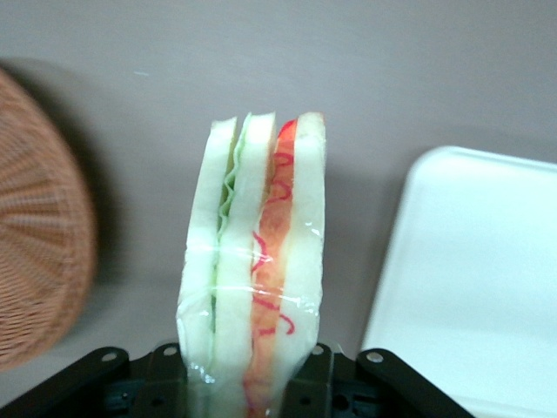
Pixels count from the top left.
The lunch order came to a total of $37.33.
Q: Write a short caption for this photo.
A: A black gripper holds a sandwich in clear wrapping above a grey surface.
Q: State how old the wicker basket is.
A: Can't tell its age.
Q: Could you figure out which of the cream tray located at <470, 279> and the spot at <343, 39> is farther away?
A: The cream tray located at <470, 279>.
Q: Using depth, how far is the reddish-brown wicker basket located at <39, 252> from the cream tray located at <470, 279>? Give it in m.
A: Approximately 0.405 m.
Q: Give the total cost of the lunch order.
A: The lunch order cost $37.33.
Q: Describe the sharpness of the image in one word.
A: Blurry
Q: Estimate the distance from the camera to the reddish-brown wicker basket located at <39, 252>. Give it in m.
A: Approximately 0.316 m.
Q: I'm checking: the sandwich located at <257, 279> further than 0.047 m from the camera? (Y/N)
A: Y.
